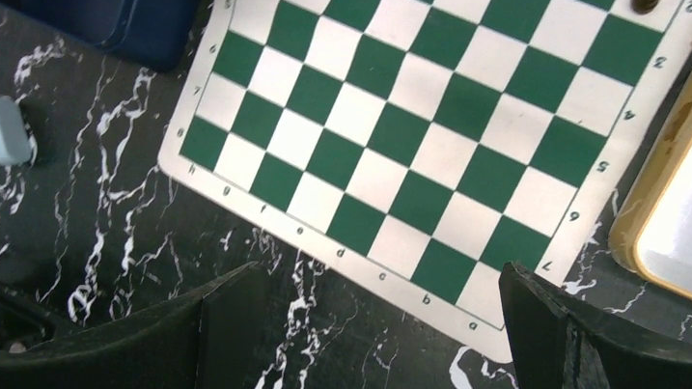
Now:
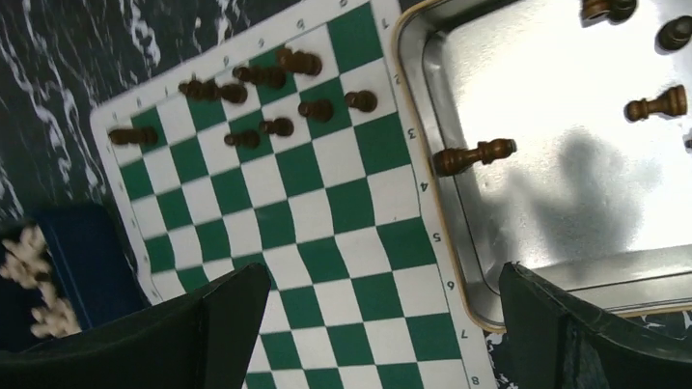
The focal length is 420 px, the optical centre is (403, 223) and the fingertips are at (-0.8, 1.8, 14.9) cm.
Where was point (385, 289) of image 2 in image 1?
[506, 176]
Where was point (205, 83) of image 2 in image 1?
out of view
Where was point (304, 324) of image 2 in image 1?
[386, 152]
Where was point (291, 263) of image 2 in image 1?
[429, 86]
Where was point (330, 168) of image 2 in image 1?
[550, 32]
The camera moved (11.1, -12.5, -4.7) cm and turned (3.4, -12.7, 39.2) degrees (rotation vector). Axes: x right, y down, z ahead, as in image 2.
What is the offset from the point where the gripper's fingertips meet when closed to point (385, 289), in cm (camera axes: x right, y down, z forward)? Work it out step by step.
Same point in image 1: (506, 176)
Lens distortion: small
Without the rotation = (506, 176) rotated by (-3.4, 12.7, -39.2) degrees = (553, 107)
Shift in y = 107 - 289 = -182 px
Pixels from centre = 107 - 223 = -116 px
Depth = (focal length * move down - pixels from centre * move ahead) / shift = (420 * (-12.5) - (-116) * (-4.7)) / (-182) = (-5250 - 545.2) / (-182) = -5795.2 / (-182) = 31.8 cm
Right of the camera = (x - centre x) * depth / focal length = (385 - 403) * 31.8 / 420 = -1.4 cm
Down from the camera = (y - centre y) * depth / focal length = (289 - 223) * 31.8 / 420 = 5.0 cm
From the fingertips = (right, down, depth) - fingertips = (-1.4, 5.0, 31.8) - (-0.8, 1.8, 14.9) = (-0.6, 3.2, 16.9) cm
Between the fingers? no
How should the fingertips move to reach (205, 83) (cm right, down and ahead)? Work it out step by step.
Same point in image 1: out of view, so can't triangulate
Estimated depth ≈ 32.9 cm
Right of the camera ≈ -15.7 cm
Down from the camera ≈ -11.1 cm
From the fingertips = (right, down, depth) - fingertips = (-15.7, -11.1, 32.9) - (-0.8, 1.8, 14.9) = (-14.9, -12.9, 18.0) cm
Between the fingers? no
